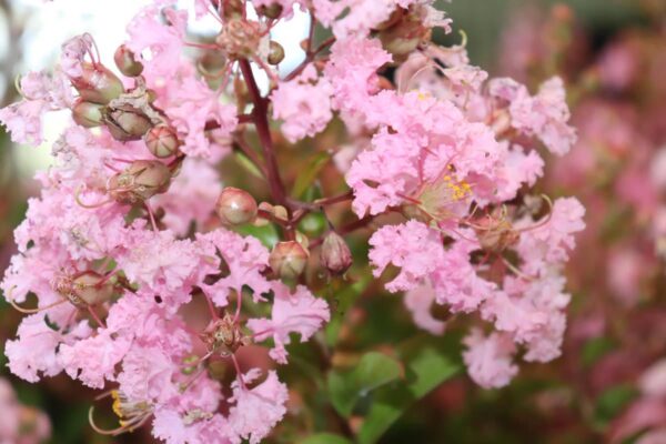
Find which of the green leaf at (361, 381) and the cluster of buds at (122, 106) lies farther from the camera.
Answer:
green leaf
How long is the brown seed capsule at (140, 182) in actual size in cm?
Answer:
1.2
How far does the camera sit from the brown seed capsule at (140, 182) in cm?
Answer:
24.0
